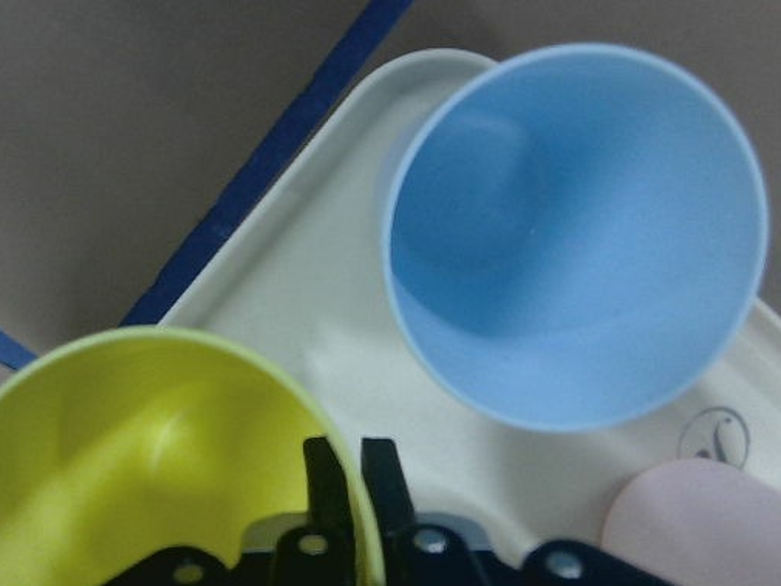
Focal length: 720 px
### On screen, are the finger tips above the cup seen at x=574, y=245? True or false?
False.

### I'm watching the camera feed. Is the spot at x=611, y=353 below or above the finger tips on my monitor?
In the image, the spot at x=611, y=353 is above the finger tips.

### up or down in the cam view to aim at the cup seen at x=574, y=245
Head up to aim at the cup seen at x=574, y=245.

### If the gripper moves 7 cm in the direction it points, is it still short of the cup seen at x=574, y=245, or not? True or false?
false

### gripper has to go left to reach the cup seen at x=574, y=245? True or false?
false

